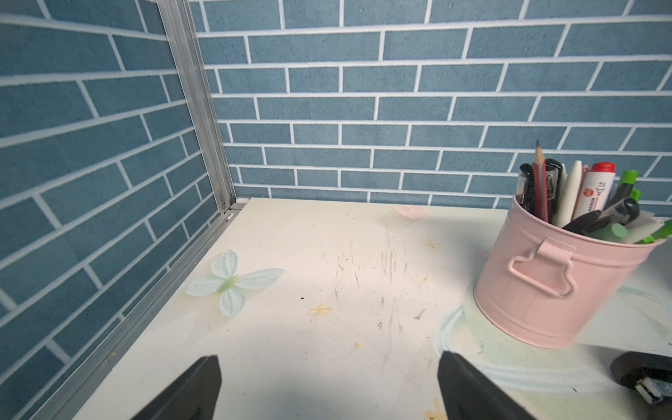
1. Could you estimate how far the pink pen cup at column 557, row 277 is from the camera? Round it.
Its depth is about 7 in.
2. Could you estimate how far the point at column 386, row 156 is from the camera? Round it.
Its depth is about 18 in.
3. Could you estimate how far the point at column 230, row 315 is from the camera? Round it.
Its depth is about 10 in.
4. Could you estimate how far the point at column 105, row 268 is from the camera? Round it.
Its depth is about 12 in.
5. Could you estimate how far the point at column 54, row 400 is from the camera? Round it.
Its depth is about 8 in.
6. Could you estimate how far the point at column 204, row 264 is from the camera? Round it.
Its depth is about 13 in.
